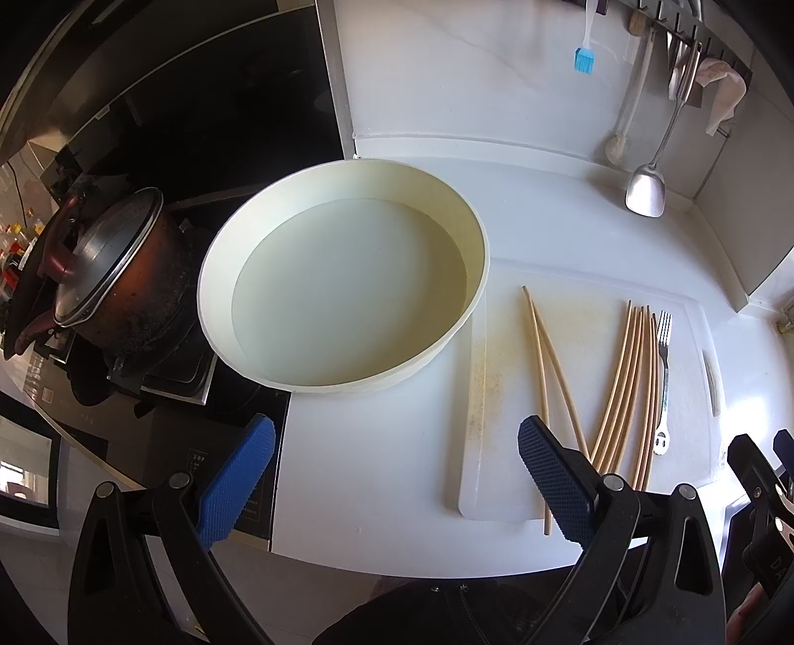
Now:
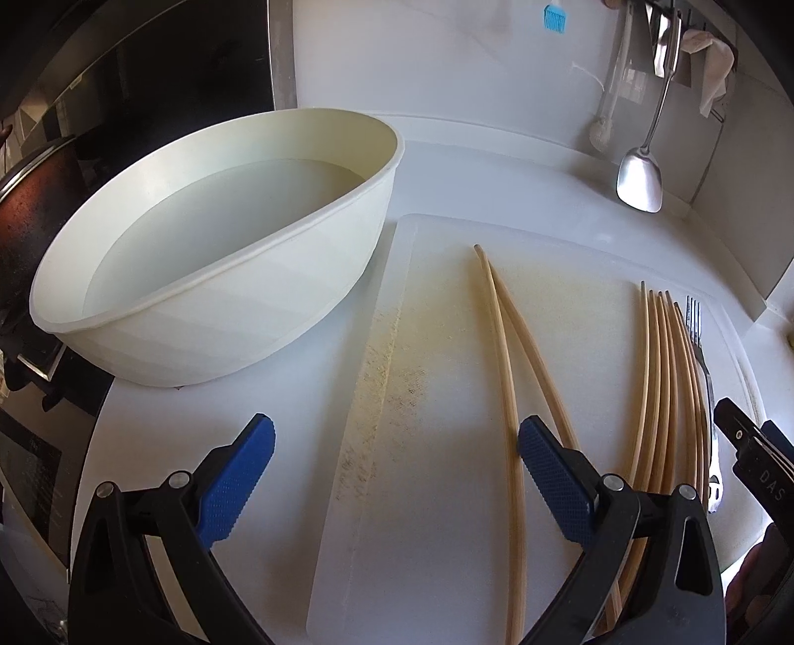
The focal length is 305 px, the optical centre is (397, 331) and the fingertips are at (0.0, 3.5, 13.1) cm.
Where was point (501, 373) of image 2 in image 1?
[540, 380]
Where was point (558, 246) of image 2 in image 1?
[575, 278]
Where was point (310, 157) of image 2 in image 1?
[389, 198]
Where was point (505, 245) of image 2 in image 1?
[542, 283]
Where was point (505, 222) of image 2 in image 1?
[540, 256]
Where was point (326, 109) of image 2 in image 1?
[398, 164]
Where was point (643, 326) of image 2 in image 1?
[623, 336]
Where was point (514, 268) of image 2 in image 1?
[547, 302]
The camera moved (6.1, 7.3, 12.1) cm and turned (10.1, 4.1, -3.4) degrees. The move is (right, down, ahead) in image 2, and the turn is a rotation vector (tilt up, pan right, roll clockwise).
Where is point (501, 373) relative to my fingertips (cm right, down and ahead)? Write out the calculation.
In image 1: (540, 380)
Lens distortion: too large to triangulate
Depth ~ 13.9 cm
Right of the camera ~ 5.0 cm
Down from the camera ~ 2.0 cm
Offset = (right, down, depth) - fingertips = (5.0, 2.0, 13.9) - (0.0, 3.5, 13.1) = (5.0, -1.5, 0.8) cm
Would closing now pinch that exact spot? no
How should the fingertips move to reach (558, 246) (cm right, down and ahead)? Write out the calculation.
In image 1: (575, 278)
Lens distortion: noticeable, but triangulation still works here
Without the rotation = (575, 278) rotated by (-10.1, -4.1, 3.4) degrees = (546, 343)
Parallax in y = 343 - 246 = 97 px
Pixels from centre = 343 - 331 = 12 px
Depth = (focal length * move down - pixels from centre * move ahead) / parallax = (305 * 7.3 - 12 * 12.1) / 97 = (2226.5 - 145.2) / 97 = 2081.3 / 97 = 21.5 cm
Right of the camera ~ 13.0 cm
Down from the camera ~ -6.8 cm
Offset = (right, down, depth) - fingertips = (13.0, -6.8, 21.5) - (0.0, 3.5, 13.1) = (13.0, -10.3, 8.4) cm
Would closing now pinch that exact spot? no
